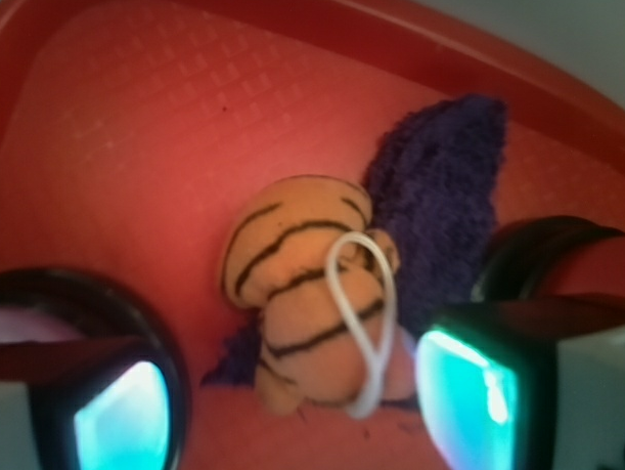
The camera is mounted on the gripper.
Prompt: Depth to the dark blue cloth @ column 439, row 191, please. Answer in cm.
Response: Roughly 10.4 centimetres

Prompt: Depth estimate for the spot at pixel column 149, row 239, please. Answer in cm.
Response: Roughly 10.5 centimetres

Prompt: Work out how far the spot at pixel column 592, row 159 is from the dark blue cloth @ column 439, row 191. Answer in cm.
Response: Roughly 8.9 centimetres

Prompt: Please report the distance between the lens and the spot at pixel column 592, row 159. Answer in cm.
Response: Roughly 13.7 centimetres

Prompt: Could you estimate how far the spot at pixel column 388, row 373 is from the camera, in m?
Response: Roughly 0.063 metres

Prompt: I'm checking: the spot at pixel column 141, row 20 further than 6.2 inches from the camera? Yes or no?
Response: No

